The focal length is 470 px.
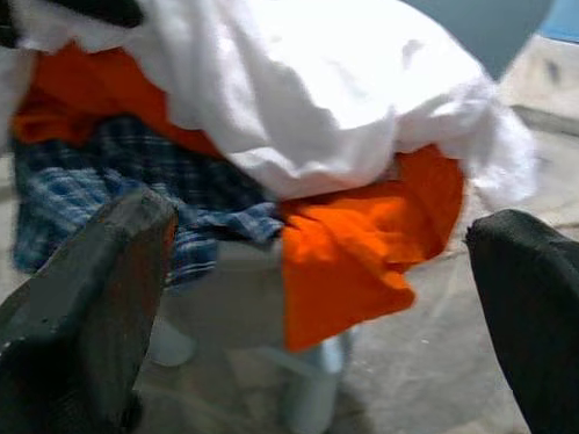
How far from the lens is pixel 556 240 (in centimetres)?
7.8

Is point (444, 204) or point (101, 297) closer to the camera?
point (101, 297)

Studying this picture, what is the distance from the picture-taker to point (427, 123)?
0.950 feet

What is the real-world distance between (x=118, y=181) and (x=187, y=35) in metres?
0.105

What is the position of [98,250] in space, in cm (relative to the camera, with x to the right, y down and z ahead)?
(-2.8, 0.5, 7.0)

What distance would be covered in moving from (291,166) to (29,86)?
18.2 centimetres

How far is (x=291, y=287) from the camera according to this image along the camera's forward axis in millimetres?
300

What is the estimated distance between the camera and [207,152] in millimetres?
344

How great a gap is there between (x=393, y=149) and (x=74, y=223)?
0.669 ft

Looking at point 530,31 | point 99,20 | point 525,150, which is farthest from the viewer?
point 530,31

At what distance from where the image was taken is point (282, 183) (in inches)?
12.34

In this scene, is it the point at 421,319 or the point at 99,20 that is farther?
the point at 421,319

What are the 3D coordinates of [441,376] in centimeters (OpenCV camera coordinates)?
(26.6, 28.0, 82.1)

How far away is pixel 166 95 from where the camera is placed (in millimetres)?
321

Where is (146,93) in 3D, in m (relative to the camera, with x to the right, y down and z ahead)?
(-0.098, -0.084, 0.321)

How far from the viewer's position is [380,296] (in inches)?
12.44

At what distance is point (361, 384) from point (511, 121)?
23.74 inches

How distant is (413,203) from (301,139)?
0.283 feet

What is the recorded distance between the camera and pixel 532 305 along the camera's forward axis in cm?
7.6

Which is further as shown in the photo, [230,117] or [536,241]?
[230,117]

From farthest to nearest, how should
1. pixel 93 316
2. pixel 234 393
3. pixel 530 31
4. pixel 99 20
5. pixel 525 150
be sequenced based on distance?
pixel 234 393 > pixel 530 31 > pixel 525 150 > pixel 99 20 > pixel 93 316

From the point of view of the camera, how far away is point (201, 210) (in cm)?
30.0
